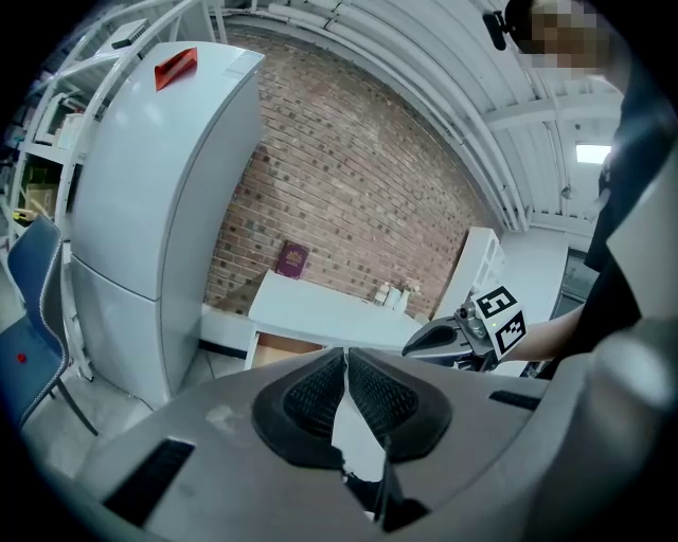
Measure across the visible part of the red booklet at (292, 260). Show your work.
Actual size ~ 15.9 cm
Edge pixels: (280, 256), (304, 264)
Size in the image = sqrt((304 - 280)**2 + (264 - 256)**2) = 25 px
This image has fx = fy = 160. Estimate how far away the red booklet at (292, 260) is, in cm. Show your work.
Depth = focal length * actual size / size in the image = 160 * 15.9 / 25 = 101.8 cm
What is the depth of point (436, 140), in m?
1.165
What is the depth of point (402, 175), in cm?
113.9
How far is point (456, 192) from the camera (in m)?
1.411
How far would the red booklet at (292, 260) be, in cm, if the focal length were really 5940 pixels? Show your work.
Depth = focal length * actual size / size in the image = 5940 * 15.9 / 25 = 3777.8 cm
